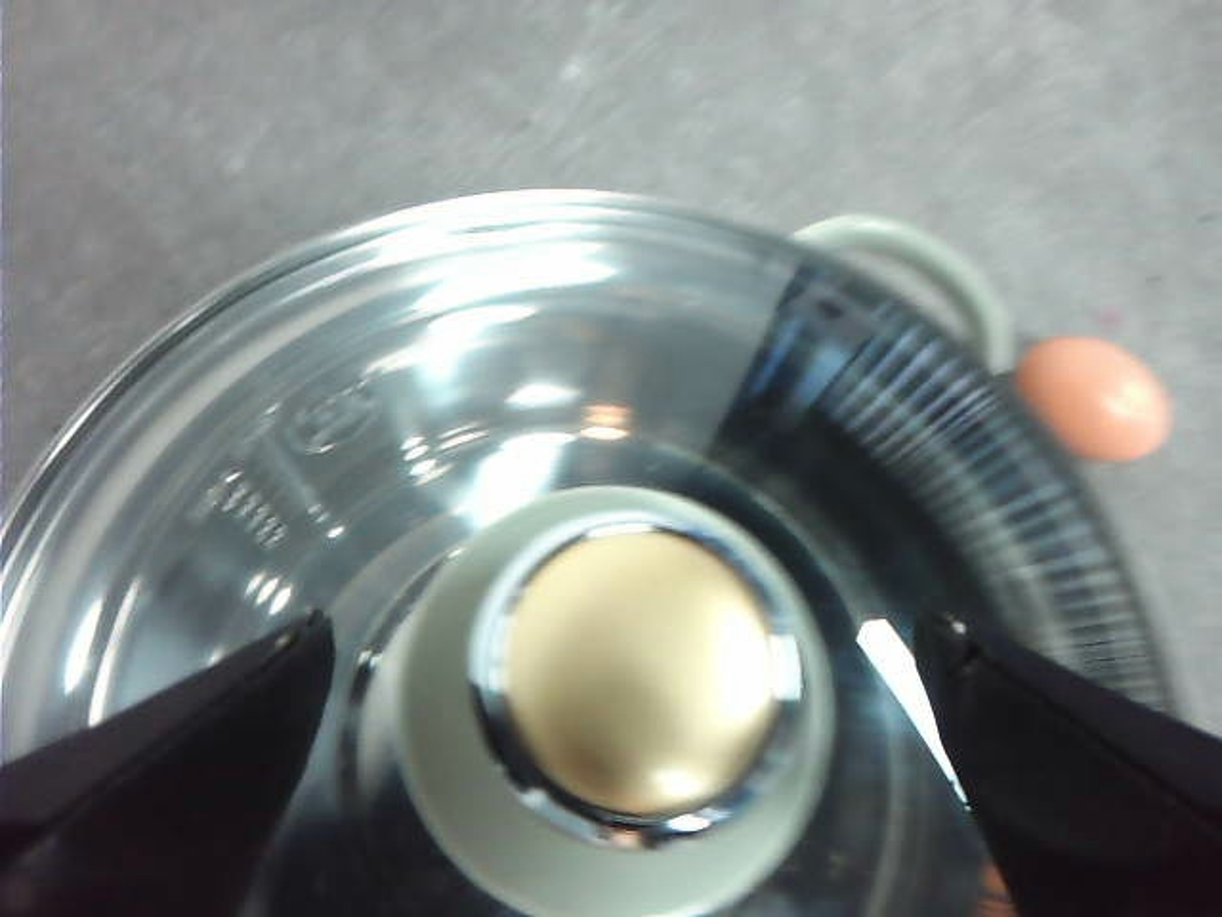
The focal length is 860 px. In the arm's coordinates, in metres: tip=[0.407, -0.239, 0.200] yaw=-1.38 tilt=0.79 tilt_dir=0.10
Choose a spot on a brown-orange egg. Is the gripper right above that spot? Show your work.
Brown-orange egg: at (1100, 400)
Spot straight below the gripper: (624, 634)
Gap right in the picture ≈ 0.201 m
Gap up in the picture ≈ 0.131 m
Picture right, in the arm's axes = (cos(yaw), sin(yaw)) = (cos(-1.38), sin(-1.38)) = (0.190, -0.982)
Picture up, in the arm's axes = (-sin(yaw), cos(yaw)) = (0.982, 0.190)
Move = gap right × picture right + gap up × picture up = 0.201 × (0.190, -0.982) + 0.131 × (0.982, 0.190) = (0.167, -0.172) m
Target = tip + move = (0.407, -0.239) + (0.167, -0.172) = (0.574, -0.411) m
Distance to move = √(0.167² + (-0.172)²) = 0.240 m
Lined up (within 0.02 m)? 0.240 ≥ 0.02, so no
